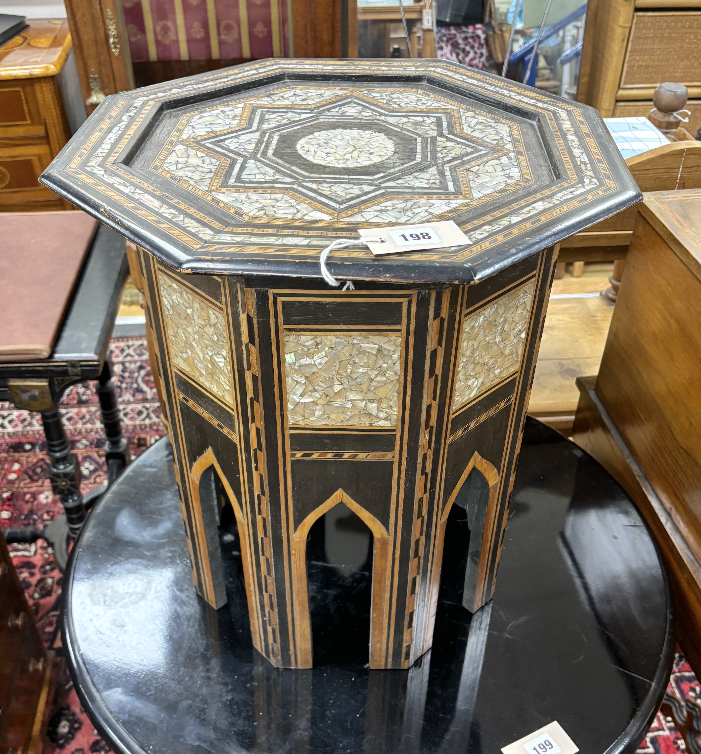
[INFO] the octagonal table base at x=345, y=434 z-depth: 97cm
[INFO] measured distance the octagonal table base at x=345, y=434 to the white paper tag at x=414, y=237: 18cm
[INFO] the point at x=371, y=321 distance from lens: 91cm
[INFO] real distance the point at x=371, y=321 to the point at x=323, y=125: 25cm
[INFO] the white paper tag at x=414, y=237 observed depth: 87cm
